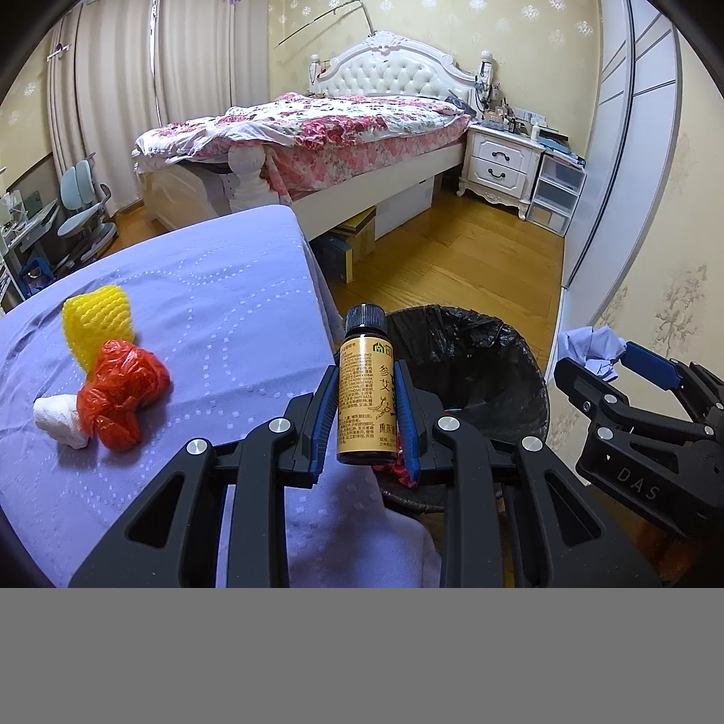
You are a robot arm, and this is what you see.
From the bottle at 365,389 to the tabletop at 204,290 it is 18.5 cm.
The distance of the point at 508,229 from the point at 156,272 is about 175.9 cm.
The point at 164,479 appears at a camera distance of 4.7 cm.
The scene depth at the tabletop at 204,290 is 21.3 cm.
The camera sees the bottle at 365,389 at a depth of 10.0 cm.
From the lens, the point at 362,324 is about 12.0 cm away.
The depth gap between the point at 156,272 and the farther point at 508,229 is 128.3 cm.
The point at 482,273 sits 119.5 cm from the camera.
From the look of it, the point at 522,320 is 98.7 cm from the camera.
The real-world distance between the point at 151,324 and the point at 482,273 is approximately 125.4 cm.
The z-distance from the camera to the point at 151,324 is 18.5 cm.
